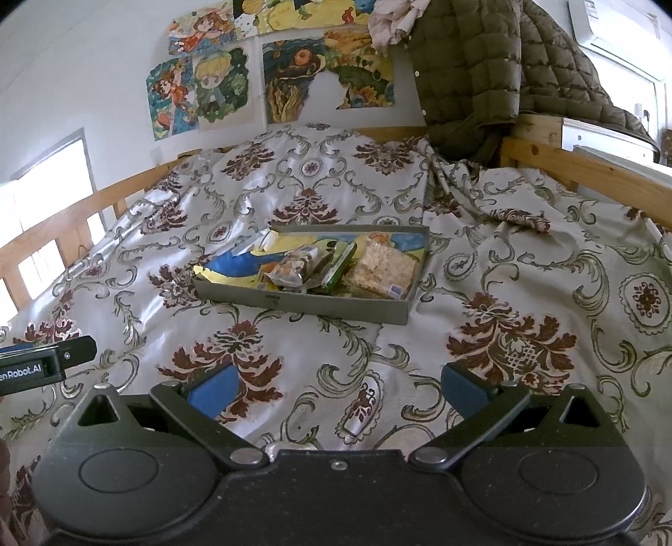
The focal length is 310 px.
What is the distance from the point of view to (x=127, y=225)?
2.176ft

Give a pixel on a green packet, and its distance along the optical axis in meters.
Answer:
(340, 269), 0.440 meters

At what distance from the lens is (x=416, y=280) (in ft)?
1.384

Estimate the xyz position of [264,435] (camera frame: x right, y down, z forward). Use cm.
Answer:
(-7.3, 14.0, 27.3)

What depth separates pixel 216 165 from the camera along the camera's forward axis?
86.6cm

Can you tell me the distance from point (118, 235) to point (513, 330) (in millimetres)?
812

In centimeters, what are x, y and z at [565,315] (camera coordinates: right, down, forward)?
(27.2, 3.1, 30.8)

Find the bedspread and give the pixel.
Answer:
[525,261]

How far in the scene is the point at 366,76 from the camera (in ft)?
3.480

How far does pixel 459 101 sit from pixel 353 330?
2.553 ft

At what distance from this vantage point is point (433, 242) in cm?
55.8

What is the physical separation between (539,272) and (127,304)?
607 mm

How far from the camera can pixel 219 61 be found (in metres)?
1.000

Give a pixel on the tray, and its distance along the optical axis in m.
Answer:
(303, 300), 0.416 m

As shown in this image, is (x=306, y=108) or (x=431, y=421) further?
(x=306, y=108)

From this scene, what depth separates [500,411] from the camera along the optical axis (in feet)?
0.224

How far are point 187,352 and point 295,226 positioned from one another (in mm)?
375

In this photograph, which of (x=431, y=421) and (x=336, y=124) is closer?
(x=431, y=421)

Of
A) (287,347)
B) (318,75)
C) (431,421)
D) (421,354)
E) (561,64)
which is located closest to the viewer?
(431,421)

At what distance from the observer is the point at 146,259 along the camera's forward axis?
53.3 cm
